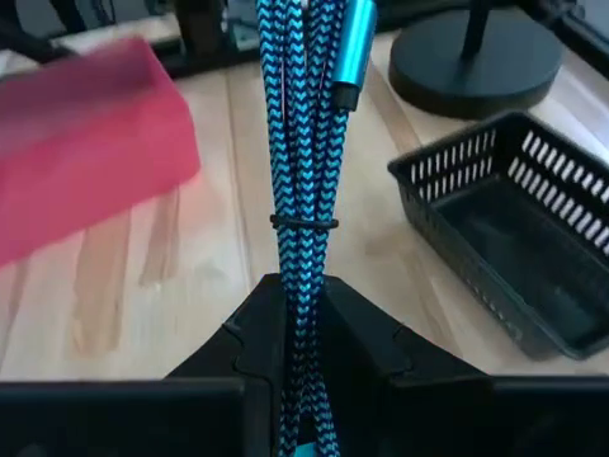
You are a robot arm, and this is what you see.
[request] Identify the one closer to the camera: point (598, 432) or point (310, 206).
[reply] Point (598, 432).
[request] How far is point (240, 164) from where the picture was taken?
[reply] 0.379 m.
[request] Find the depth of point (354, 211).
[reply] 0.332 m.
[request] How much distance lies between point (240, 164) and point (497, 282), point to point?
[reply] 0.238 m.
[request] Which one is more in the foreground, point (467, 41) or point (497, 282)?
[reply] Point (497, 282).
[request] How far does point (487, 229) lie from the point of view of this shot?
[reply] 0.308 m.
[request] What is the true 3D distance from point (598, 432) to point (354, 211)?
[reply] 0.294 m.
